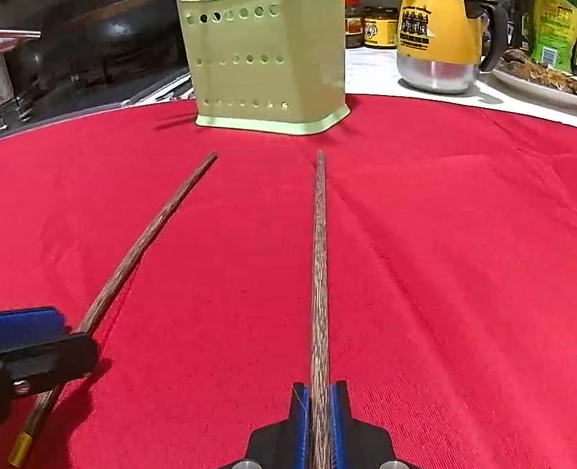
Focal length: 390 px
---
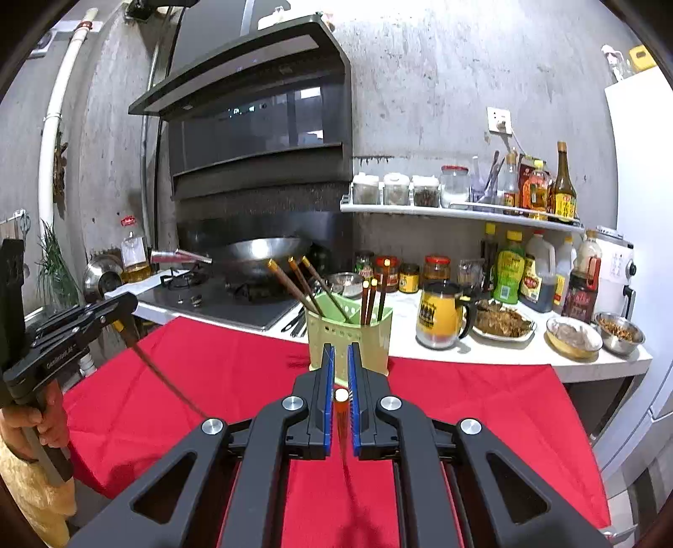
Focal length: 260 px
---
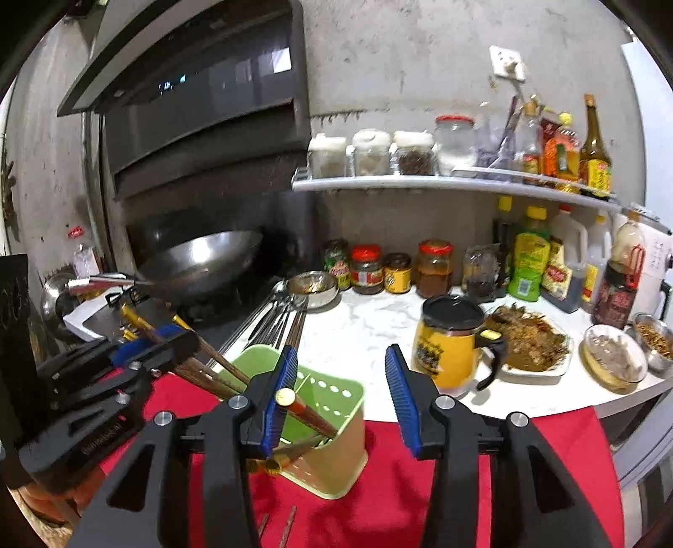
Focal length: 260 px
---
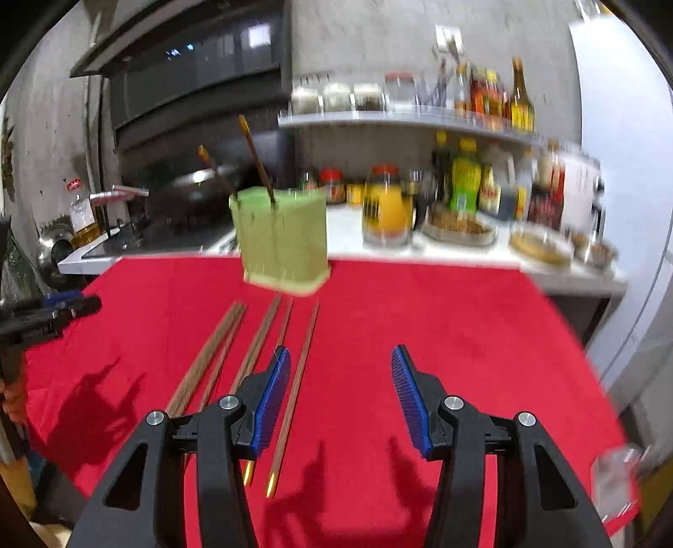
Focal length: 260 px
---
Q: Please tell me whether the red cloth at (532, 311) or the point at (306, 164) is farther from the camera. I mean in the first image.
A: the point at (306, 164)
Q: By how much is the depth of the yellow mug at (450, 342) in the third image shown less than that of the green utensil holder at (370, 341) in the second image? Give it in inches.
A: 3.8in
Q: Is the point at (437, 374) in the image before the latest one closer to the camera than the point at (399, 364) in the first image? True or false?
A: false
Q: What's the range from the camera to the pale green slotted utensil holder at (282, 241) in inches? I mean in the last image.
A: 13.7in
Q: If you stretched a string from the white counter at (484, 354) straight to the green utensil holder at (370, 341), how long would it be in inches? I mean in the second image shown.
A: 11.9in
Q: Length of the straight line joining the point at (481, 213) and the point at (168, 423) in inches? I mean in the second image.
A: 34.4in
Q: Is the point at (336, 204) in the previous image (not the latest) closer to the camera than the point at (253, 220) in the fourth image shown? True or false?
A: false
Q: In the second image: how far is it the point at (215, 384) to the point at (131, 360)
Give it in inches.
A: 10.4in
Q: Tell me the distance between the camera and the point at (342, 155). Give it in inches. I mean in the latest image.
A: 30.0in
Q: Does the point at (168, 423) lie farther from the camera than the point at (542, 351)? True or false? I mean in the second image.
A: false
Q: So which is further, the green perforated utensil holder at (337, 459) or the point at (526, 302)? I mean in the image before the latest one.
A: the point at (526, 302)
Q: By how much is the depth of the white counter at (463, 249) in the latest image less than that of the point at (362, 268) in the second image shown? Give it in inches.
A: 14.1in
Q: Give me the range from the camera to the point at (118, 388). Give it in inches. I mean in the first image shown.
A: 5.4in
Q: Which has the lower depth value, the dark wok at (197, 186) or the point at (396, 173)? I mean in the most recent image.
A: the dark wok at (197, 186)
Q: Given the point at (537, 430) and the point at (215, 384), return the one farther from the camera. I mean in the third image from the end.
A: the point at (215, 384)
